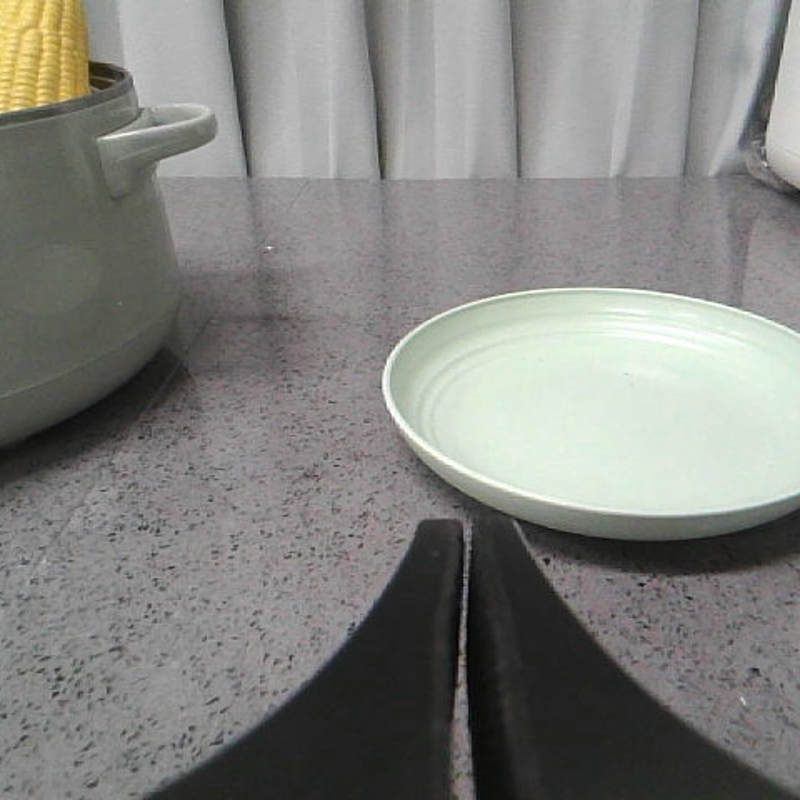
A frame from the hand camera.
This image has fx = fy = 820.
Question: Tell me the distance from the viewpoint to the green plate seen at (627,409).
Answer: 14.4 inches.

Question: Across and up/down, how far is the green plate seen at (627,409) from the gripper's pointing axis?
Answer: 2.9 inches right, then 2.9 inches down.

